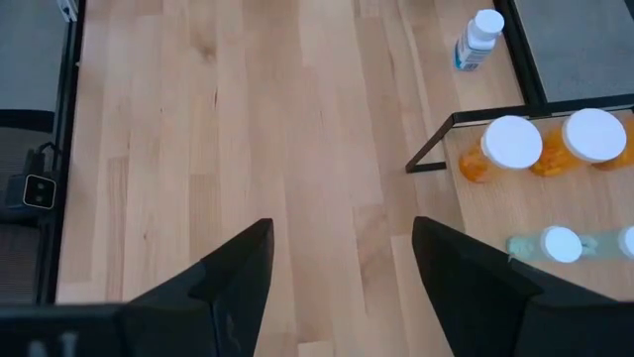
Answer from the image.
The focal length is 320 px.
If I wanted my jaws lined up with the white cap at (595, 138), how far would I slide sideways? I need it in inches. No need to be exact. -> right by 8 inches
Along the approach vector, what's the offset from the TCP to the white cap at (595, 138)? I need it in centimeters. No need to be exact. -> roughly 15 centimeters
